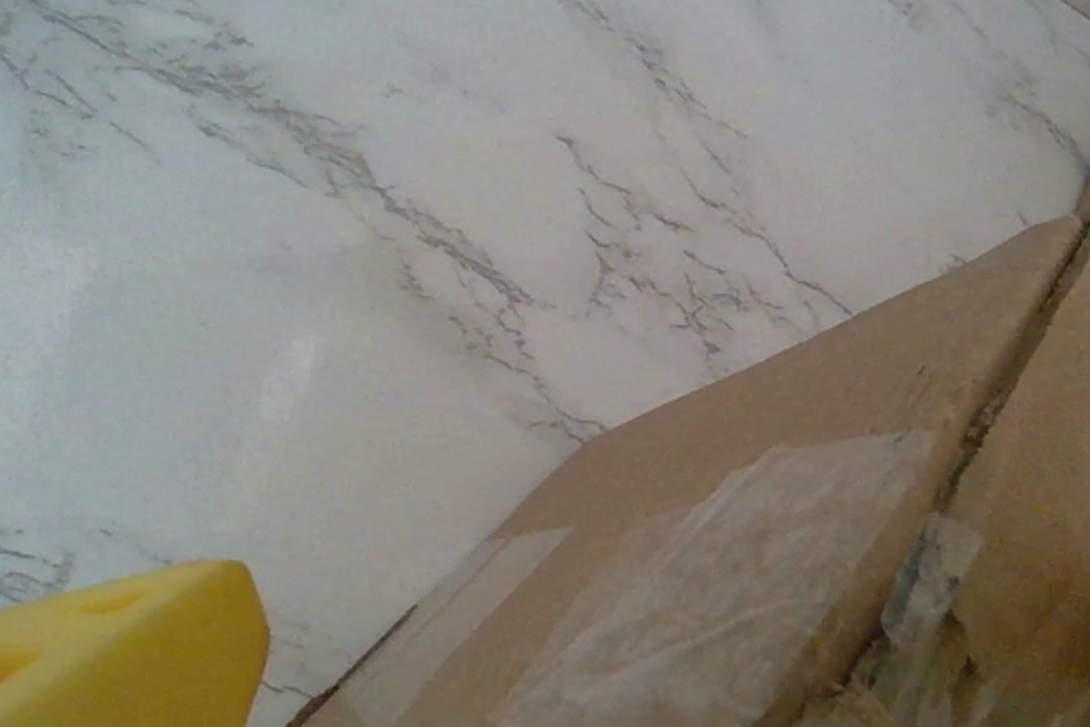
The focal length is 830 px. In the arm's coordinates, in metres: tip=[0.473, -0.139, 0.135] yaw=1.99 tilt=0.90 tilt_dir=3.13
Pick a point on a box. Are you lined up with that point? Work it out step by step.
Box: pixel (938, 482)
Going straight down, the gripper lands at: (679, 611)
Offset right in the image ≈ 0.011 m
Offset up in the image ≈ 0.013 m
Image right, in the arm's axes = (cos(yaw), sin(yaw)) = (cos(1.99), sin(1.99)) = (-0.407, 0.913)
Image up, in the arm's axes = (-sin(yaw), cos(yaw)) = (-0.913, -0.407)
Move = offset right * image right + offset up * image up = 0.011 * (-0.407, 0.913) + 0.013 * (-0.913, -0.407) = (-0.016, 0.005) m
New position = tip + move = (0.473, -0.139) + (-0.016, 0.005) = (0.457, -0.134) m
Distance to move = sqrt((-0.016)^2 + 0.005^2) = 0.017 m
Lined up (within 0.02 m)? 0.017 < 0.02, so yes
